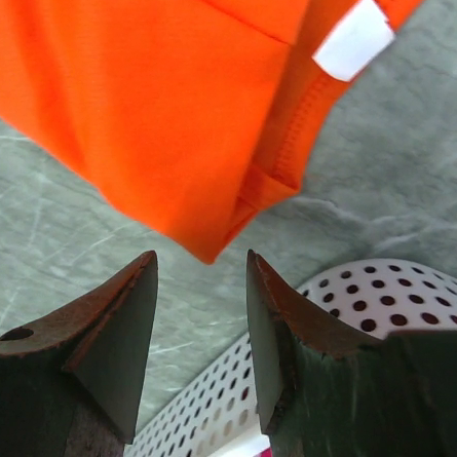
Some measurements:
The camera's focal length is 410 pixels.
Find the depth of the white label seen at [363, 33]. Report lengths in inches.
about 5.5 inches
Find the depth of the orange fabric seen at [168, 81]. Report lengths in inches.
about 5.3 inches
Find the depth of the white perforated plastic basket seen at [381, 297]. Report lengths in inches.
about 6.8 inches
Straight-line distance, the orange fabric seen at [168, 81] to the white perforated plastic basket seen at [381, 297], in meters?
about 0.124 meters
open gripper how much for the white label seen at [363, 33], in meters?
about 0.018 meters
